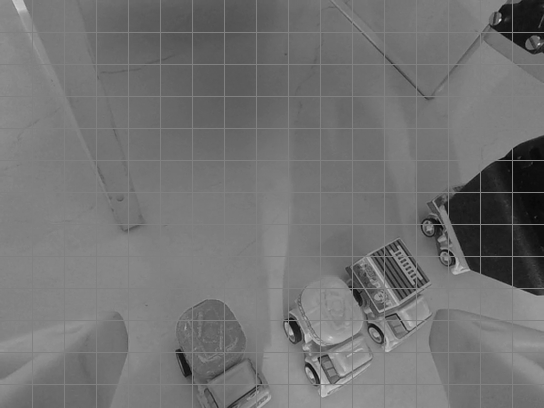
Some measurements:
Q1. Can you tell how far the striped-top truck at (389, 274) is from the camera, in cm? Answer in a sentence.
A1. The range from the camera to the striped-top truck at (389, 274) is 16.6 cm.

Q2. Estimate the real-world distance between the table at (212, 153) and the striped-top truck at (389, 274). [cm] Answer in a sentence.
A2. The vector from the table at (212, 153) to the striped-top truck at (389, 274) has a length of 13.4 cm.

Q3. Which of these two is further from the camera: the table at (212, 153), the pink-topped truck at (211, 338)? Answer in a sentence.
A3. Looking at the table at (212, 153) and the pink-topped truck at (211, 338), the one further back is the table.

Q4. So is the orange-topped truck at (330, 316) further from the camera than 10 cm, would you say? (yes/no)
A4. Yes

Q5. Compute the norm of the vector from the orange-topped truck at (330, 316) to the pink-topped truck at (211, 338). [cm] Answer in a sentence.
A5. Measured point to point, the orange-topped truck at (330, 316) and the pink-topped truck at (211, 338) are 5.3 cm apart.

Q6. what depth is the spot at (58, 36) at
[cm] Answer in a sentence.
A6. The spot at (58, 36) appears at a camera distance of 8.8 cm.

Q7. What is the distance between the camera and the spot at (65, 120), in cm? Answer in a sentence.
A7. In camera coordinates, the spot at (65, 120) has a depth of 21.2 cm.

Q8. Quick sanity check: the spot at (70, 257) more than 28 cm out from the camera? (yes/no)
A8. No

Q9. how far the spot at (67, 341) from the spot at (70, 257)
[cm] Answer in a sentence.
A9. As the crow flies, the spot at (67, 341) to the spot at (70, 257) is 11.6 cm.

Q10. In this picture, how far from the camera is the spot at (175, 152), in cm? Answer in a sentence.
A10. The spot at (175, 152) appears at a camera distance of 21.8 cm.

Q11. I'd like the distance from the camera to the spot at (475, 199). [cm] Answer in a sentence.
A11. From the lens, the spot at (475, 199) is about 15.1 cm away.

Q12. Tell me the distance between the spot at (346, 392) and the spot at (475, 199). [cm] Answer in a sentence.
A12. The real-world distance between the spot at (346, 392) and the spot at (475, 199) is approximately 11.4 cm.

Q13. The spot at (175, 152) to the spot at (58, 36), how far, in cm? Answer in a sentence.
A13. The estimated distance from the spot at (58, 36) to the spot at (175, 152) is 13.1 cm.

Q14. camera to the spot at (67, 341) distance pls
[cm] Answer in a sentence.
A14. The spot at (67, 341) lies at roughly 7.3 cm from the camera.

